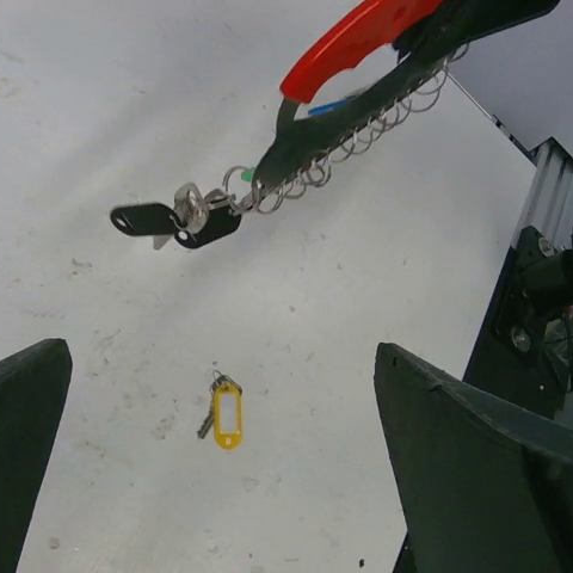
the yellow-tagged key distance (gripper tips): 10 in
